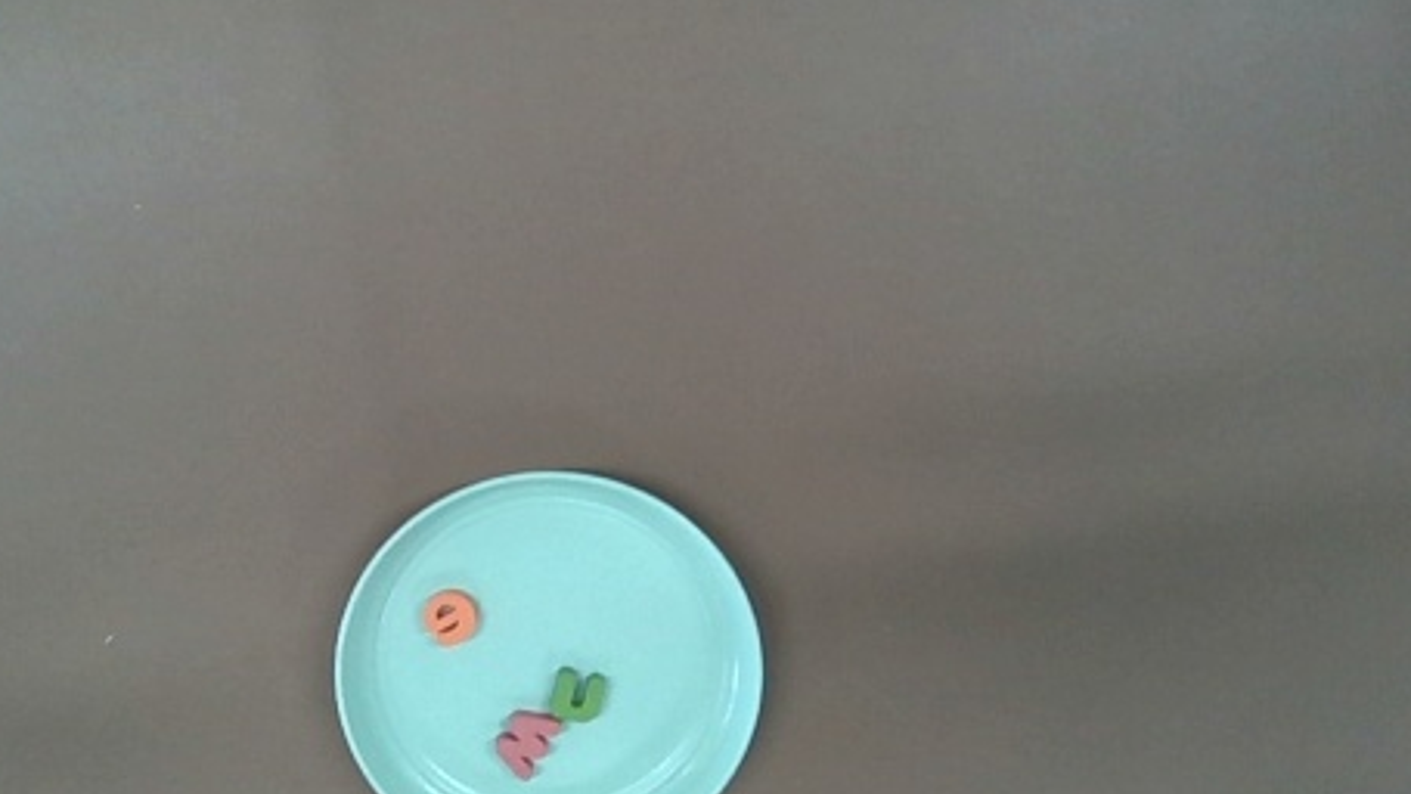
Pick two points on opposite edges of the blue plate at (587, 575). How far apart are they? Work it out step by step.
Real size ≈ 19.8 cm
Edge pixels: (336, 673), (761, 673)
Apparent size = 761 - 336 = 425 px
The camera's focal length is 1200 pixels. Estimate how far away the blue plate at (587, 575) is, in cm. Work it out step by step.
Depth = focal length * real size / apparent size = 1200 * 19.8 / 425 = 55.9 cm
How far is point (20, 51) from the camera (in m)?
0.532
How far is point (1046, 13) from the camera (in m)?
0.524
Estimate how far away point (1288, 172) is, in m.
0.536
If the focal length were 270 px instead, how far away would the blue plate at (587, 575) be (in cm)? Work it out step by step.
Depth = focal length * real size / apparent size = 270 * 19.8 / 425 = 12.6 cm
